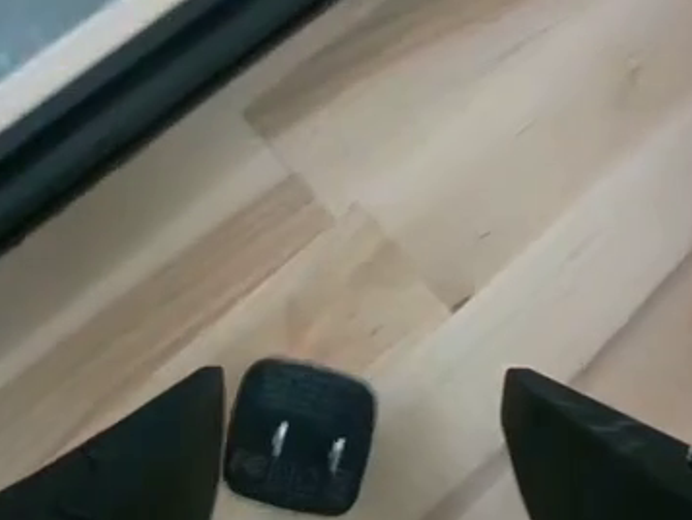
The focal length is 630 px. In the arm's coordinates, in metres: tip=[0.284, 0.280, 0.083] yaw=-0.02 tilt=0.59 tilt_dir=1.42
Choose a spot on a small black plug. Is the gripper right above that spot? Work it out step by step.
Small black plug: pixel (299, 437)
Spot straight below the gripper: (343, 404)
Offset right in the image ≈ -0.010 m
Offset up in the image ≈ -0.007 m
Image right, in the arm's axes = (cos(yaw), sin(yaw)) = (cos(-0.02), sin(-0.02)) = (1.000, -0.020)
Image up, in the arm's axes = (-sin(yaw), cos(yaw)) = (0.020, 1.000)
Move = offset right × image right + offset up × image up = -0.010 × (1.000, -0.020) + (-0.007) × (0.020, 1.000) = (-0.010, -0.007) m
Target = tip + move = (0.284, 0.280) + (-0.010, -0.007) = (0.274, 0.273) m
Distance to move = √((-0.010)² + (-0.007)²) = 0.012 m
Lined up (within 0.02 m)? 0.012 < 0.02, so yes
